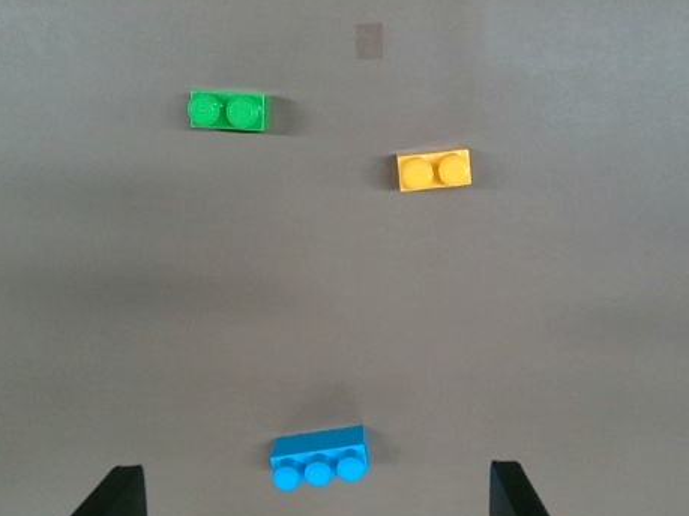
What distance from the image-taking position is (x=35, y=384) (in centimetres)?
60.3

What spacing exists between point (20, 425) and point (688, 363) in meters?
0.69

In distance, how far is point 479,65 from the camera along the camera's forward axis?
0.52m

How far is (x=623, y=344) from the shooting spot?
0.58m

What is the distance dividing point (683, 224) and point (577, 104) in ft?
0.52

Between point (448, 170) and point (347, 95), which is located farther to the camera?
point (347, 95)

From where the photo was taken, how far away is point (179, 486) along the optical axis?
2.065 ft

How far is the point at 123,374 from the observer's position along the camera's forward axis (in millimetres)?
598

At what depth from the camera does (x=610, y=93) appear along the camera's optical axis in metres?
0.52

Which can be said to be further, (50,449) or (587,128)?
(50,449)

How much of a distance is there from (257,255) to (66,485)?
336 millimetres

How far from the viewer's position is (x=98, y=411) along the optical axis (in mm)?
609

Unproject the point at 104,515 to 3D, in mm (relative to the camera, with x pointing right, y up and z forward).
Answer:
(-53, -57, 129)

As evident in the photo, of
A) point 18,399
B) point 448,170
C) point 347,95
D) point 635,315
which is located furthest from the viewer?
point 18,399

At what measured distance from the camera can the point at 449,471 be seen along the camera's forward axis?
0.62 m

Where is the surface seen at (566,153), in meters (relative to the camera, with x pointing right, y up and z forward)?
(0.206, 0.097, 0.533)

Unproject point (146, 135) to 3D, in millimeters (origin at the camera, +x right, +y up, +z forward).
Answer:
(-182, 113, 538)

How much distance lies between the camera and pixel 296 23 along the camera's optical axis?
20.10 inches

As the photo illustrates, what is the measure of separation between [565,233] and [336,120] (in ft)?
0.79

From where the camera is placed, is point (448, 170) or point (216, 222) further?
point (216, 222)

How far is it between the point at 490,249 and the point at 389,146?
13.9 cm

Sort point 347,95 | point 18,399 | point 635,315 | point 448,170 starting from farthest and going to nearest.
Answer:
point 18,399
point 635,315
point 347,95
point 448,170

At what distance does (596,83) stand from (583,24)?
53 mm
